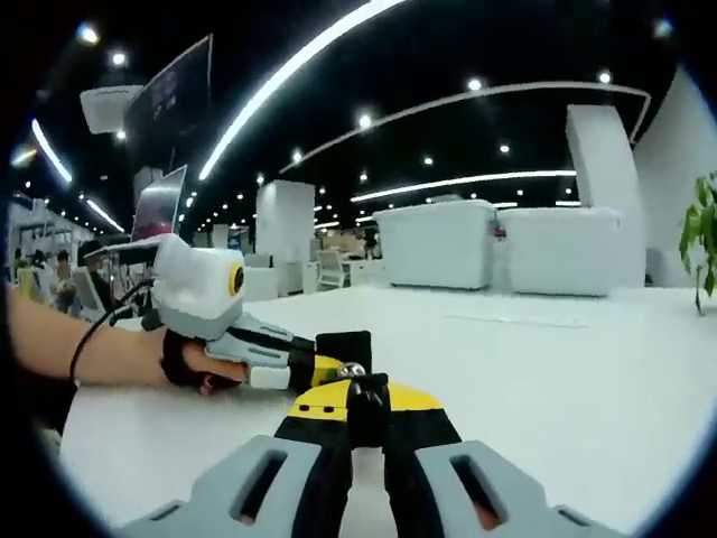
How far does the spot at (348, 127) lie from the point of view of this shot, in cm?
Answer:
about 306.9 cm
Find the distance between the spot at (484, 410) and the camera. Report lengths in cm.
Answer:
about 15.3 cm
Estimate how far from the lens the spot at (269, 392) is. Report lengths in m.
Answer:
about 0.183 m
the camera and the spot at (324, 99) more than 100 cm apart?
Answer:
yes
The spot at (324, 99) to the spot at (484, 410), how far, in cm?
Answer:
about 328.4 cm
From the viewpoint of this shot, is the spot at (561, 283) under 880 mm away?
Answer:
yes
